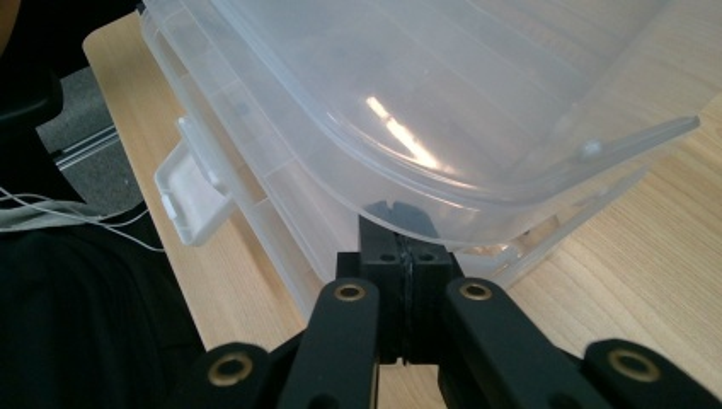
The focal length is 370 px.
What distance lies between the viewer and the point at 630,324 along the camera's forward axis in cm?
23.0

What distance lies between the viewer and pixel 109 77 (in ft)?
1.363

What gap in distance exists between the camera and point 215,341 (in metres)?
0.258

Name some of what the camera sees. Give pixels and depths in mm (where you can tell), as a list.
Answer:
- latch [191,193]: 238 mm
- lid [409,77]

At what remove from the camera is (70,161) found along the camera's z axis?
1.190 m

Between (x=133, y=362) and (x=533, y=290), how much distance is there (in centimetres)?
28.1

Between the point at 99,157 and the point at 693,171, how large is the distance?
1439mm

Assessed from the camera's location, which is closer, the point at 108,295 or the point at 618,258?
the point at 618,258

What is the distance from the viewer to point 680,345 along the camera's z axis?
0.727 feet

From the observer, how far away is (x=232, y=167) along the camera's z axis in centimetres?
20.3

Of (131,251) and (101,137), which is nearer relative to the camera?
(131,251)

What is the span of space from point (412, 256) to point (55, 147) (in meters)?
1.596

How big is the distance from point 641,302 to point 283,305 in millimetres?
237

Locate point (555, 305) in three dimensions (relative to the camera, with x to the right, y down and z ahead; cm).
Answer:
(12.9, 6.5, 24.0)

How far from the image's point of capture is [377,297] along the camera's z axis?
0.229ft

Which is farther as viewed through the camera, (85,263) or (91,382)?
(85,263)

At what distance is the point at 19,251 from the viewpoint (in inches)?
11.01

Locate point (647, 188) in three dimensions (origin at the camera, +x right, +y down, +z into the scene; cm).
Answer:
(21.3, -1.3, 27.1)
